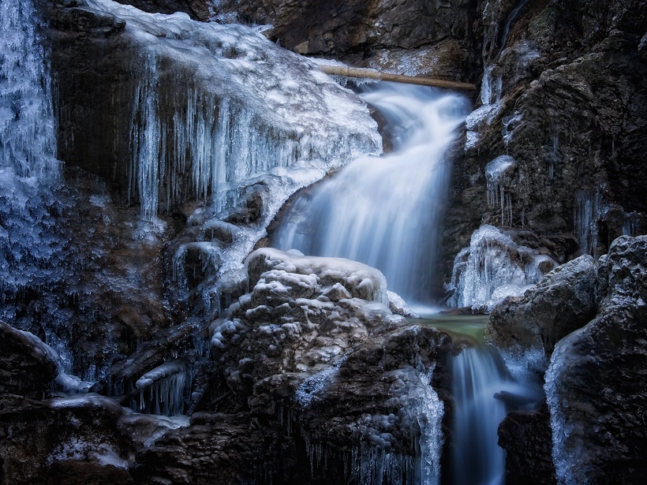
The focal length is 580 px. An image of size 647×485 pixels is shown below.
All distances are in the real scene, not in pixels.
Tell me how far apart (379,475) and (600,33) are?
6769 mm

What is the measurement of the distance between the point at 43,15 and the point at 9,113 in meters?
1.65

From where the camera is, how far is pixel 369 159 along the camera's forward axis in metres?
9.85

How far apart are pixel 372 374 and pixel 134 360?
10.2 ft

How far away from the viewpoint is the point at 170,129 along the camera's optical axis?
29.7 feet

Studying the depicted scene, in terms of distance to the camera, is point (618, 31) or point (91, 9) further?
point (91, 9)

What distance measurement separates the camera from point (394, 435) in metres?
4.43

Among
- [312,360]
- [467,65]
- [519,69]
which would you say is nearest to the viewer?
[312,360]

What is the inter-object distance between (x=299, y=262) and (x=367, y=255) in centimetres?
236

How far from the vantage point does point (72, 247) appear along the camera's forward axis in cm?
800

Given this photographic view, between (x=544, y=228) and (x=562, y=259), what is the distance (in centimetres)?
56

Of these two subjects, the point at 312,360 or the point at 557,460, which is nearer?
the point at 557,460

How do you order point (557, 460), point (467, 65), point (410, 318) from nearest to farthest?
point (557, 460), point (410, 318), point (467, 65)

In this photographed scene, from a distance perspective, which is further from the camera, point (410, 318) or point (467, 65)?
point (467, 65)

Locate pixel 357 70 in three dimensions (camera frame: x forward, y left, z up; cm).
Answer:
(1253, -73, 373)

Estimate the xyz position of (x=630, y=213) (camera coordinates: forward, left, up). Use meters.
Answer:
(6.99, -3.71, 0.35)

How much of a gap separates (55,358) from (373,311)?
334 cm

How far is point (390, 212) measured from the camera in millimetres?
8417

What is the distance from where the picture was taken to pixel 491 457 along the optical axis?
450 centimetres

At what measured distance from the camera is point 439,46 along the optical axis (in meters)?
13.1

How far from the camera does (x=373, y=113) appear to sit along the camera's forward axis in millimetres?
11221

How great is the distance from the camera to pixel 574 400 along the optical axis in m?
3.98

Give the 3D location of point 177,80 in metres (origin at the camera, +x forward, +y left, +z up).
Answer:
(9.07, 2.30, 2.55)
